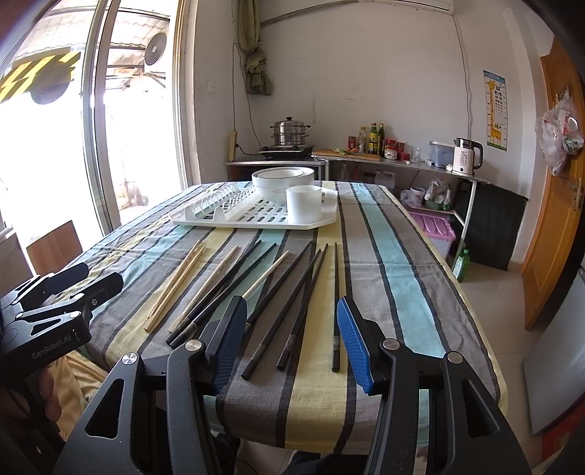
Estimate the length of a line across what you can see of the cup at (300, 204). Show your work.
True span ~ 6.3 cm
Edges: (286, 204), (321, 204)
Span in pixels = 321 - 286 = 35 px
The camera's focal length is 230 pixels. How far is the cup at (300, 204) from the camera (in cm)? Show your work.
Depth = focal length * true span / span in pixels = 230 * 6.3 / 35 = 41.4 cm
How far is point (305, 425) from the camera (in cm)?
12.7
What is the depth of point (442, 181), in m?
1.248
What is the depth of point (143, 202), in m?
2.778
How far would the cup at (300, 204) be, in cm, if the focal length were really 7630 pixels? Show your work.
Depth = focal length * true span / span in pixels = 7630 * 6.3 / 35 = 1373.4 cm
